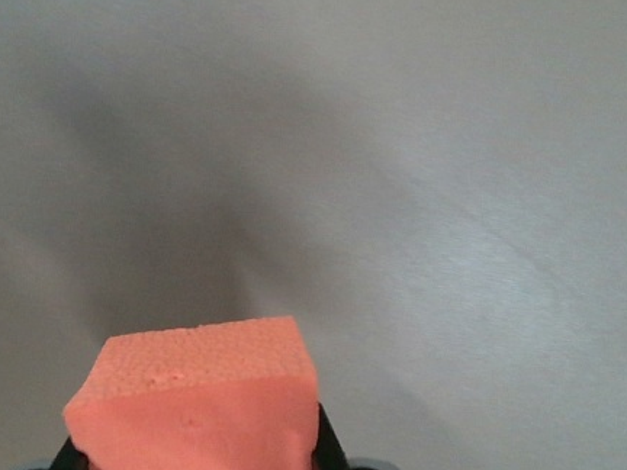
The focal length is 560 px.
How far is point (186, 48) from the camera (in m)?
0.241
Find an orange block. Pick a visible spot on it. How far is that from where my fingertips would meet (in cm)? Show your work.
Where the fingertips would meet: at (207, 425), depth ≈ 16.4 cm
Orange block: at (193, 422), depth ≈ 12.4 cm
Forward = object depth - fingertip depth = 12.4 - 16.4 = -4.0 cm
Right of the fingertips ≈ 0.0 cm
Down from the fingertips ≈ -1.5 cm
Straight-line distance = √(forward² + right² + down²) = √((-4.0)² + 0.0² + (-1.5)²) = 4.3 cm
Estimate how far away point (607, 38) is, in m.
0.217
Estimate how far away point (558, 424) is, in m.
0.235
